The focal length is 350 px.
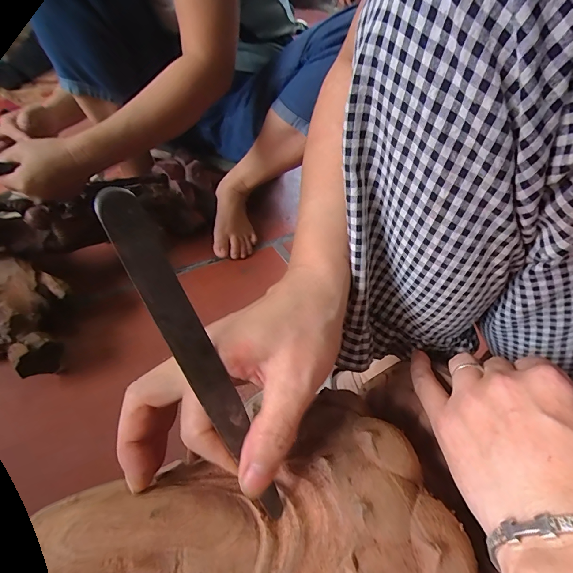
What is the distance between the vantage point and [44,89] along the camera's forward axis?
1147mm

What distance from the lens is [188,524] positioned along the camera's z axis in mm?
171

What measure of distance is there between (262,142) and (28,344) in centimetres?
46.1

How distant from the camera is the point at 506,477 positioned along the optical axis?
166 millimetres

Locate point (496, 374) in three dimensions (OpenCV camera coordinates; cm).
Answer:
(11.8, 4.9, 19.8)

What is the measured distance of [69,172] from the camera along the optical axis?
1.499 feet

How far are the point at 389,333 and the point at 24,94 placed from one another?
126.3cm

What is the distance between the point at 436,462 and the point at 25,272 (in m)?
0.53

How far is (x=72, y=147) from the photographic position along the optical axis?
1.415 feet

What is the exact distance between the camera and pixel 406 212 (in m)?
0.19

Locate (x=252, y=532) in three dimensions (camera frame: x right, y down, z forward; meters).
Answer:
(-0.017, 0.122, 0.175)

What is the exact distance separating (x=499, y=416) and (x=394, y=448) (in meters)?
0.06

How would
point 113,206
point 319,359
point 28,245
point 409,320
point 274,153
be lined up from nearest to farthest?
point 113,206, point 319,359, point 409,320, point 28,245, point 274,153

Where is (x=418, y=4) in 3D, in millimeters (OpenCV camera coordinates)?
(50, -107, 134)

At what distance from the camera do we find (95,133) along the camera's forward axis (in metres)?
0.43

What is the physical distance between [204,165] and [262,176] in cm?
14.1

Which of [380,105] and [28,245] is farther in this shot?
[28,245]

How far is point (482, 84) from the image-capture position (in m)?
0.13

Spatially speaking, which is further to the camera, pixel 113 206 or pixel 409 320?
pixel 409 320

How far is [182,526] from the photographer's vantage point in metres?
0.17

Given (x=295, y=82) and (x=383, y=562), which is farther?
(x=295, y=82)

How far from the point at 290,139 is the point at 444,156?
458 millimetres

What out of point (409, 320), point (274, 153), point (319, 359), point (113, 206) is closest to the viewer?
point (113, 206)
